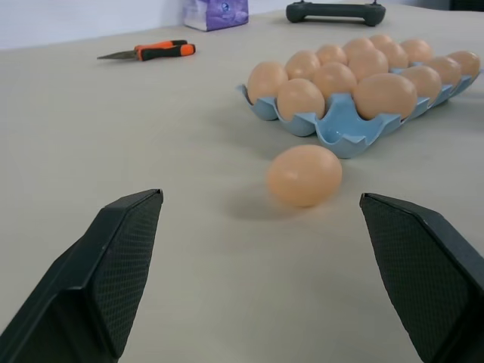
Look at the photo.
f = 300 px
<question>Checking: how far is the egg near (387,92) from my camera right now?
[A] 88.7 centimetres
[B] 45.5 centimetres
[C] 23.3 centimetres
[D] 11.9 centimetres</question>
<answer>[C] 23.3 centimetres</answer>
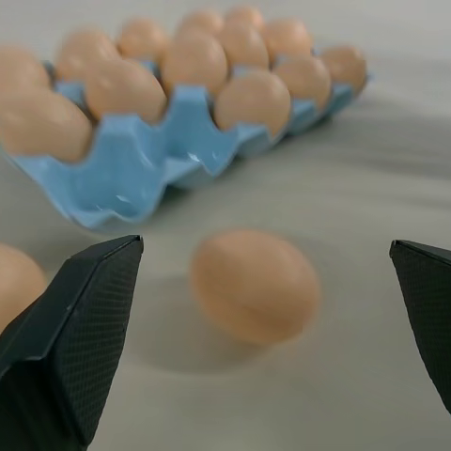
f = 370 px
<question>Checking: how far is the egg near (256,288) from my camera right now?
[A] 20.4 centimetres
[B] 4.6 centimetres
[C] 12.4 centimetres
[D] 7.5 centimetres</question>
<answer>[C] 12.4 centimetres</answer>
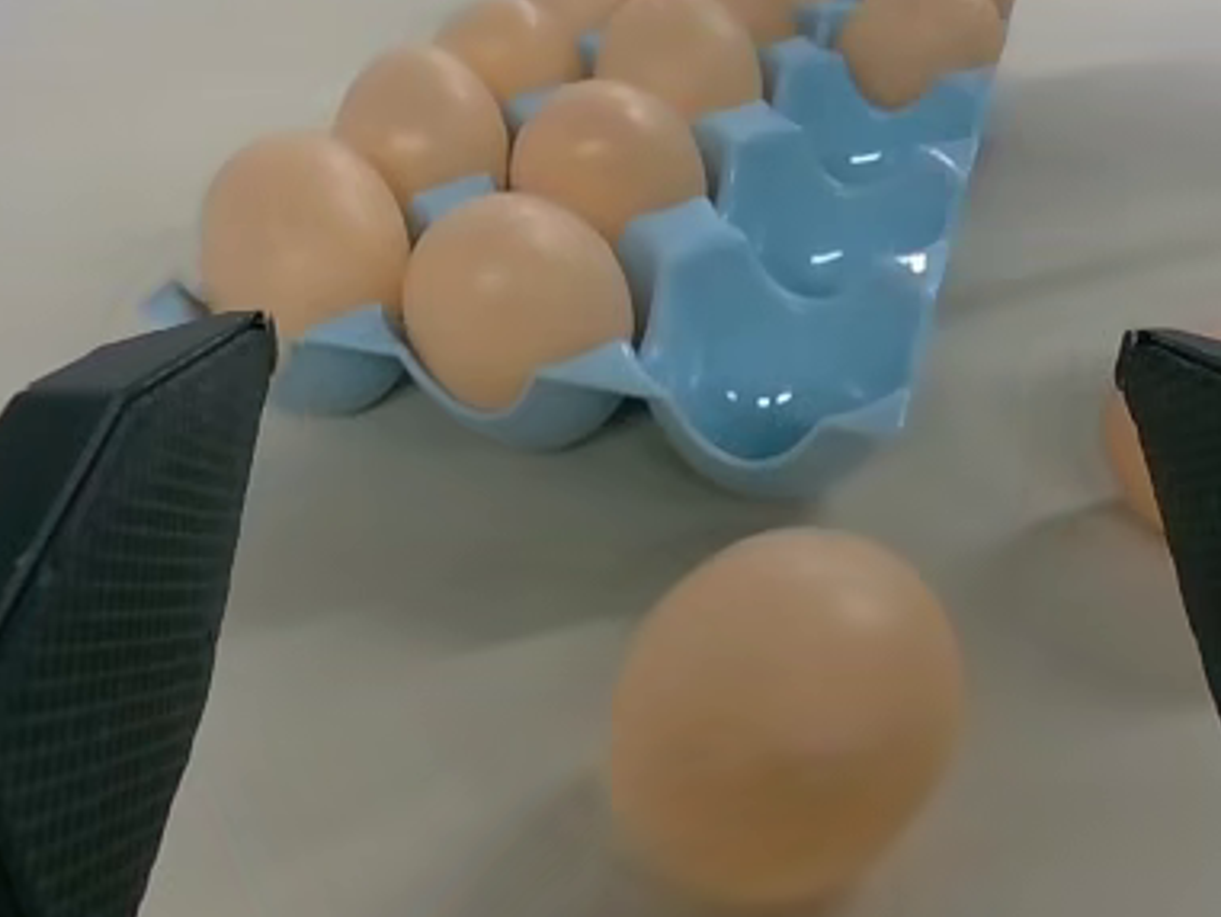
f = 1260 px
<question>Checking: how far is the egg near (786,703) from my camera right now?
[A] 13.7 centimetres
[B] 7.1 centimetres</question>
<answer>[A] 13.7 centimetres</answer>
